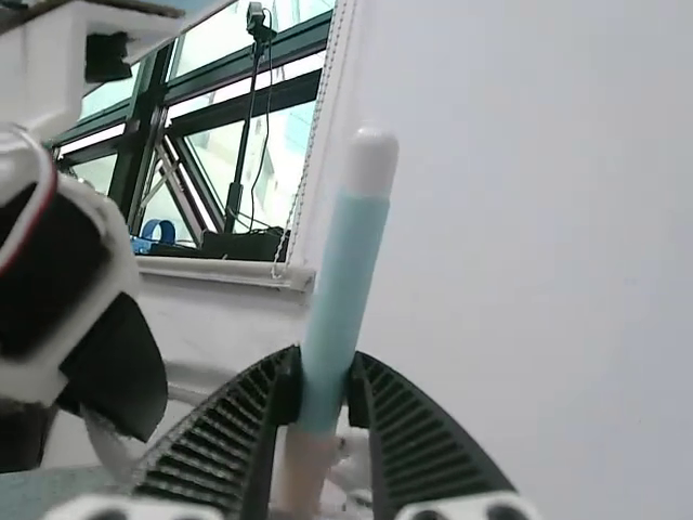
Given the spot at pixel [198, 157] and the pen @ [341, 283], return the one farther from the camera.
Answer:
spot at pixel [198, 157]
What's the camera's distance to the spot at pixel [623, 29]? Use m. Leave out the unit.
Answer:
0.436
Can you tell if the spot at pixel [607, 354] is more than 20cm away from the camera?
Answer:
yes
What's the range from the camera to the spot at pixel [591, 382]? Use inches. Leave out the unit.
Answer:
15.8
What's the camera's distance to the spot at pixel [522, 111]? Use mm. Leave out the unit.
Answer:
479
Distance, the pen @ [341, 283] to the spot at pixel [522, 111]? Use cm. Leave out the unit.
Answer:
42.3
